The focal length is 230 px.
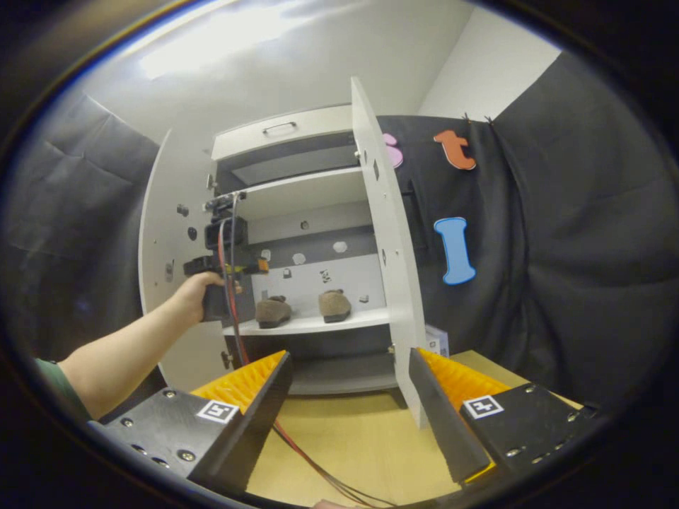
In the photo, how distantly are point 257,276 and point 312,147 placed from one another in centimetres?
59.3

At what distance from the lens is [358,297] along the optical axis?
831mm

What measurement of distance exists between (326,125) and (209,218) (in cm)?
50.2

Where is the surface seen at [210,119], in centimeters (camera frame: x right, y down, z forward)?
(-121.5, -143.4, 149.6)

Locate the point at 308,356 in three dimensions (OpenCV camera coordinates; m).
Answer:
(-0.131, 0.468, 0.828)

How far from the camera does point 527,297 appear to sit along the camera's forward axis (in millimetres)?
819

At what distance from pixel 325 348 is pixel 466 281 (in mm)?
674

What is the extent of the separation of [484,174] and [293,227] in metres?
0.96

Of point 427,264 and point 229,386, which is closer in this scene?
point 229,386

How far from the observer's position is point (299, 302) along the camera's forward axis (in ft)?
2.78

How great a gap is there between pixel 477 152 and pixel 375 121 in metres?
0.94

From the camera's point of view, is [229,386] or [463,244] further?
[463,244]

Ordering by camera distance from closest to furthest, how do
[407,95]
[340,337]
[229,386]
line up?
[229,386] < [340,337] < [407,95]

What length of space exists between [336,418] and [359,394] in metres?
0.17

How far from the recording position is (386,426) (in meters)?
0.43

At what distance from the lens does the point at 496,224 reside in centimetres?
85.4

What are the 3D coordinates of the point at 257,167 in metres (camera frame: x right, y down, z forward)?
(-0.316, -0.378, 0.768)

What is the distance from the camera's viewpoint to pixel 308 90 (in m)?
1.49

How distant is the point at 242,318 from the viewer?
73.0 cm

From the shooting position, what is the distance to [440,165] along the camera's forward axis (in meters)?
0.92

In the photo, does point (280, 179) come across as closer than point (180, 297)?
No

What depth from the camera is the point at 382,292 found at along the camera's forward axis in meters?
0.82

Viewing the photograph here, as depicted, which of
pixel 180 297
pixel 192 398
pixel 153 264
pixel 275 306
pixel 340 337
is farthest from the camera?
pixel 340 337
